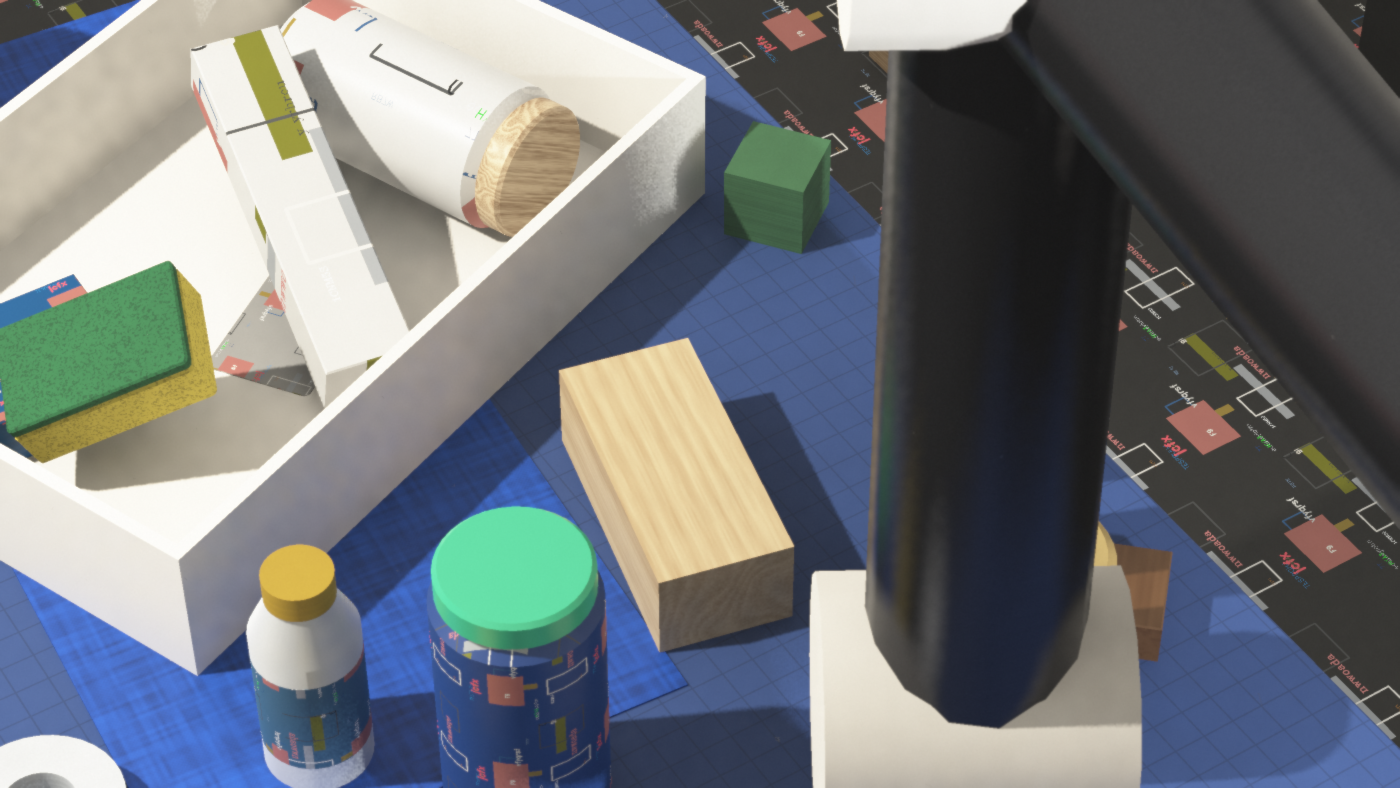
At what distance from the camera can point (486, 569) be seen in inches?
51.60

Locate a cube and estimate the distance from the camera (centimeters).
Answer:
(777,187), 162.3 centimeters

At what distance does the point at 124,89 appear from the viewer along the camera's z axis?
1674 millimetres

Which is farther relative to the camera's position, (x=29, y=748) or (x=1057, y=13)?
(x=29, y=748)

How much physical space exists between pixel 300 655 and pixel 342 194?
29.8 cm

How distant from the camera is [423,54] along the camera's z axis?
1.63 meters

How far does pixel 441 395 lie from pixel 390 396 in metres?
0.04

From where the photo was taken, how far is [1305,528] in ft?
9.12

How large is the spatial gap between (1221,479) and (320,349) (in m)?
1.42

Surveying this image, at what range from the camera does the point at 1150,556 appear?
1480 mm

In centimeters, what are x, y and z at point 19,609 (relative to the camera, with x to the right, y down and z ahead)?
(-29.9, 9.5, 148.8)

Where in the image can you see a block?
(676, 495)

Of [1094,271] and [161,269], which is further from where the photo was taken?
[161,269]

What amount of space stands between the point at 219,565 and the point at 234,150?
23.9 cm

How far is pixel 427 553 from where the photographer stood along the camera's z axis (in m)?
1.51

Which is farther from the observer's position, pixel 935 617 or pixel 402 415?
pixel 402 415

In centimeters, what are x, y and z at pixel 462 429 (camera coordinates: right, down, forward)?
(-11.0, 1.6, 156.4)

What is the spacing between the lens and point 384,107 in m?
1.62

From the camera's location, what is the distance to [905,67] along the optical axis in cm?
102.4
